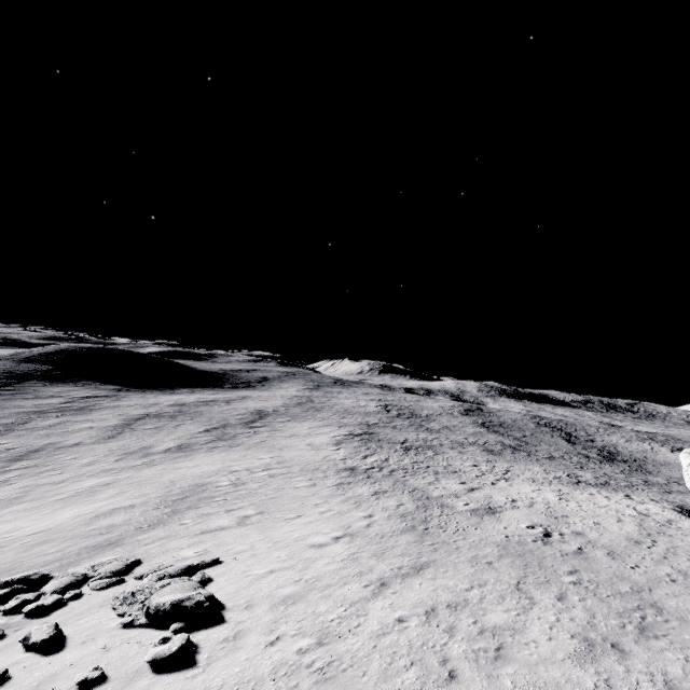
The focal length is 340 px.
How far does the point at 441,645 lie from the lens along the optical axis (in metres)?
8.01

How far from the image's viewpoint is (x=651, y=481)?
1576 inches

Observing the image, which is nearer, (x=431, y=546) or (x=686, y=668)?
(x=686, y=668)

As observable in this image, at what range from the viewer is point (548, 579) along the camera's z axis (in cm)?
1132

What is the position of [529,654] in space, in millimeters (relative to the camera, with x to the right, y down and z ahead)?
(4097, 6868, 7645)

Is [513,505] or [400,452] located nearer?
[513,505]

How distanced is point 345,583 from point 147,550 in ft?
33.1

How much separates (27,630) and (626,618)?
16.9m

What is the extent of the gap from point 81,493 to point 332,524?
22.3 meters

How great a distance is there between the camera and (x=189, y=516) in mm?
20109

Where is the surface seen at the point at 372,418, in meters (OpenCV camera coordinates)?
(5.21, 13.99, 65.38)

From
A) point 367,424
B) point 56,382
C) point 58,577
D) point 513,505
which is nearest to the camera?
point 58,577

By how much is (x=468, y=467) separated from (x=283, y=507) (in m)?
21.7

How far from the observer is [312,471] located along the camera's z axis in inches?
1206

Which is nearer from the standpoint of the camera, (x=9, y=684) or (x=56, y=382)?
(x=9, y=684)

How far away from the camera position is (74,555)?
52.1 ft

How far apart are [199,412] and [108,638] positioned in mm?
55665

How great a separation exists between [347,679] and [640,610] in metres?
8.50

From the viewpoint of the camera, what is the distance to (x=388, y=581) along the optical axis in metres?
11.2

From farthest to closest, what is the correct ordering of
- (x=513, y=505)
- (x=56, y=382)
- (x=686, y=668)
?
1. (x=56, y=382)
2. (x=513, y=505)
3. (x=686, y=668)

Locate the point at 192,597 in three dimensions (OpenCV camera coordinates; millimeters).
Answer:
(-4425, 7334, 10008)

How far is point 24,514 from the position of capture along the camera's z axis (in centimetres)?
2322

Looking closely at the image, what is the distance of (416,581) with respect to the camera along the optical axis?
11.1 metres
